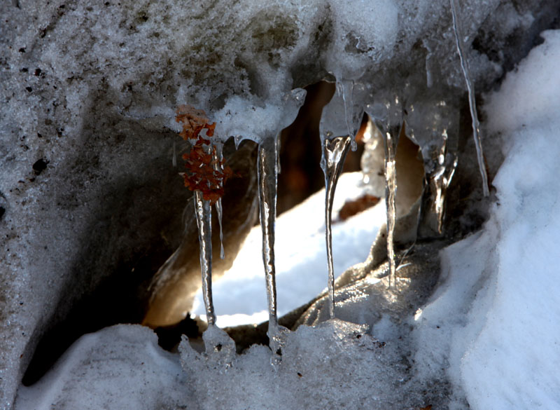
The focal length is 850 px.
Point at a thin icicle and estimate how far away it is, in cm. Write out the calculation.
Location: (336, 153)
Edge pixels: (332, 317), (344, 81)
Size in the image = sqrt((344 - 332)^2 + (317 - 81)^2) = 236 px
True size: about 16.4 cm
Depth = focal length * true size / size in the image = 850 * 16.4 / 236 = 59.1 cm
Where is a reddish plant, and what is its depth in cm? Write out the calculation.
Location: (201, 155)
Edge pixels: (187, 105), (215, 202)
Size in the image = sqrt((215 - 187)^2 + (202 - 105)^2) = 101 px
True size: about 6.7 cm
Depth = focal length * true size / size in the image = 850 * 6.7 / 101 = 56.4 cm
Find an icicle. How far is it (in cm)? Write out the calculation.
Location: (267, 230)
Edge pixels: (265, 138), (274, 352)
Size in the image = sqrt((274 - 265)^2 + (352 - 138)^2) = 214 px
True size: about 14.5 cm
Depth = focal length * true size / size in the image = 850 * 14.5 / 214 = 57.6 cm
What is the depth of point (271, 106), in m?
0.558
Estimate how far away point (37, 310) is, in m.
0.534
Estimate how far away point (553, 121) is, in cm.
58.8
